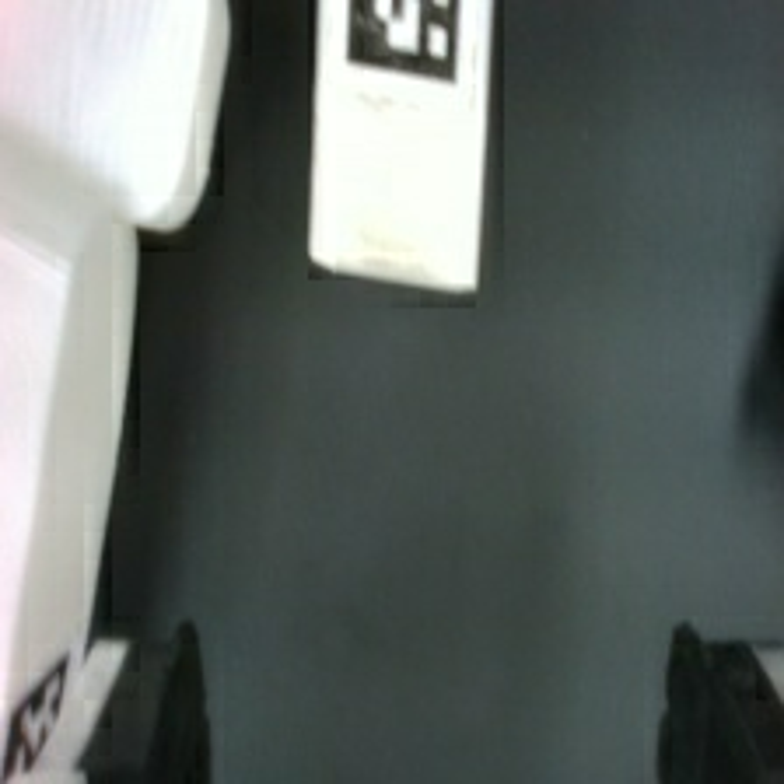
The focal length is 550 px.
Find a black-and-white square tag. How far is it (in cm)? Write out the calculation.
Location: (404, 36)
Endpoints: (351, 40), (456, 40)
Span in the image = 456 - 351 = 105 px
Actual span ≈ 1.9 cm
Depth = focal length · actual span / span in the image = 550 · 1.9 / 105 = 10.0 cm
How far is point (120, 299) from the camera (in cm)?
11.7
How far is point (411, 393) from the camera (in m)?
0.131
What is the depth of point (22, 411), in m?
0.101
